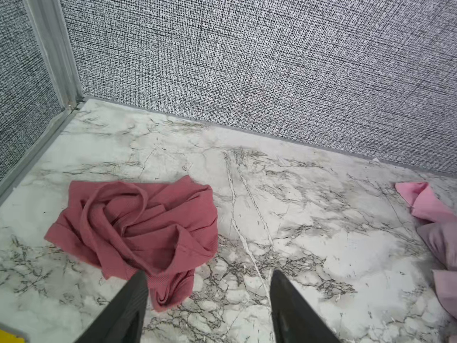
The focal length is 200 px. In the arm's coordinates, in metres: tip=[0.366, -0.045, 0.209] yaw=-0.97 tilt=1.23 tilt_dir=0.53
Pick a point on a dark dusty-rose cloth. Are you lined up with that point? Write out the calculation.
Dark dusty-rose cloth: pixel (128, 228)
Where the gripper would land if it went straight down: (170, 336)
Gap right in the image ≈ -0.070 m
Gap up in the image ≈ 0.103 m
Image right, in the arm's axes = (cos(yaw), sin(yaw)) = (cos(-0.97), sin(-0.97)) = (0.565, -0.825)
Image up, in the arm's axes = (-sin(yaw), cos(yaw)) = (0.825, 0.565)
Move = gap right * image right + gap up * image up = -0.070 * (0.565, -0.825) + 0.103 * (0.825, 0.565) = (0.045, 0.116) m
Target = tip + move = (0.366, -0.045) + (0.045, 0.116) = (0.411, 0.071) m
Length of the move = sqrt(0.045^2 + 0.116^2) = 0.124 m
Lined up (within 0.02 m)? 0.124 >= 0.02, so no
